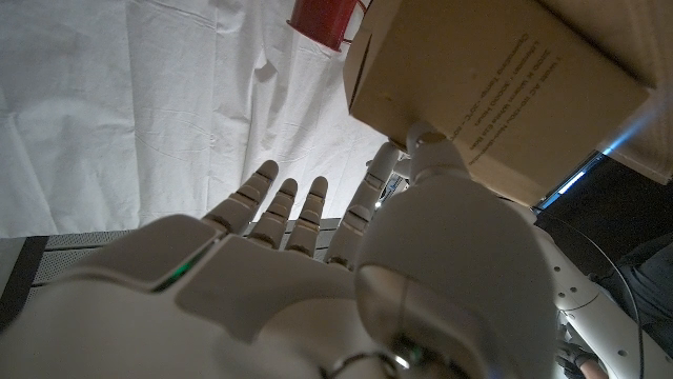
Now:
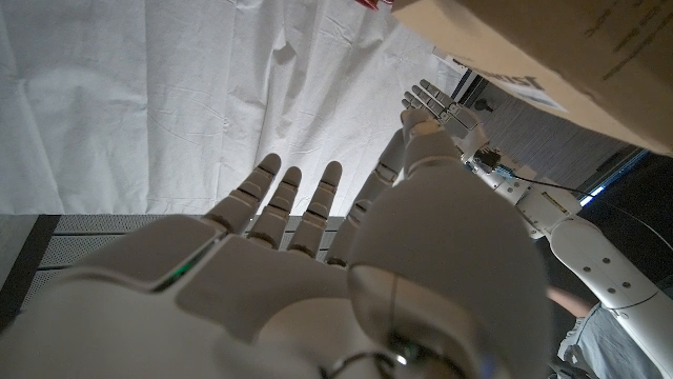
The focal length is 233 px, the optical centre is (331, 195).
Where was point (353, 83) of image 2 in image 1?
[334, 94]
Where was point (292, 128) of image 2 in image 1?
[278, 140]
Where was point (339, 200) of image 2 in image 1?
[328, 203]
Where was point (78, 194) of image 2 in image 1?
[71, 215]
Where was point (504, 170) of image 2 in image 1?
hidden
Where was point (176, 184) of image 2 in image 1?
[166, 199]
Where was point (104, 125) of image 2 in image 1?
[94, 149]
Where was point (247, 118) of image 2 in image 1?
[233, 133]
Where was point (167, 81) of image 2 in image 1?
[153, 104]
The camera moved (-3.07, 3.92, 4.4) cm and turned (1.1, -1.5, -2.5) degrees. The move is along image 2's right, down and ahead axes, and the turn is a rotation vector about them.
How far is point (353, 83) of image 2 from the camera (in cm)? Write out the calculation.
Same point in image 1: (334, 94)
Lens distortion: small, but non-square pixels can throw off triangulation
Depth by eye ≈ 82.5 cm
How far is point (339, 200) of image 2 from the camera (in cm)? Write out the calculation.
Same point in image 1: (328, 203)
Lens distortion: small
Corrected for the turn = (328, 203) rotated by (-1.1, 1.5, 2.5) degrees = (334, 207)
Disparity in y = 207 - 200 = 7 px, too small to triangulate
Depth by eye ≈ 119.9 cm
